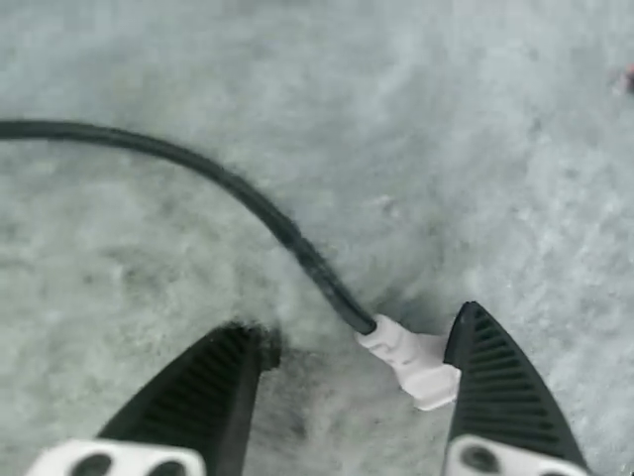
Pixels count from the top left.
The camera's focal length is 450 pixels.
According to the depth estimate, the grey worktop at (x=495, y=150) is 112 mm from the camera.
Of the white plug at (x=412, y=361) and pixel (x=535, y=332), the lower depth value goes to the white plug at (x=412, y=361).
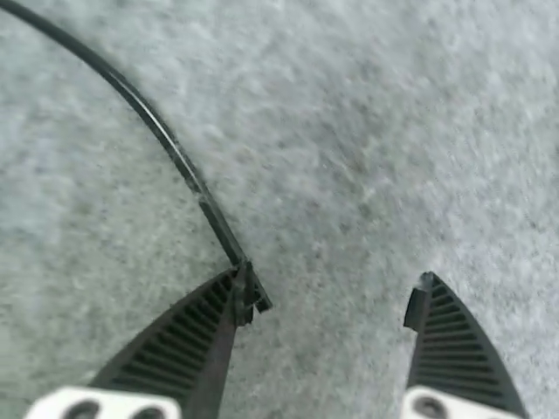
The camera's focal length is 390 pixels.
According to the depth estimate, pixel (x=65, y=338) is 112 mm from the camera.
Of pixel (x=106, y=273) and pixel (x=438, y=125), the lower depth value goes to pixel (x=106, y=273).
